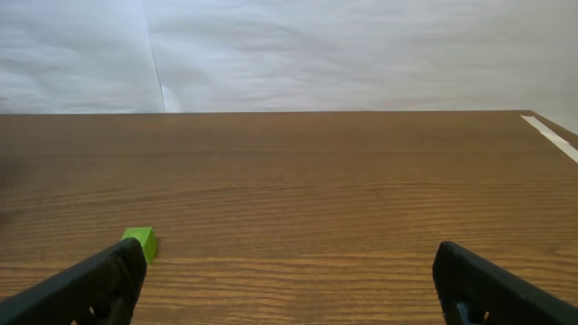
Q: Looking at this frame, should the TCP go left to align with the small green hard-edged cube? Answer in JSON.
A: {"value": true}
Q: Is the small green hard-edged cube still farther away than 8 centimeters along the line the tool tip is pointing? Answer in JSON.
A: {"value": true}
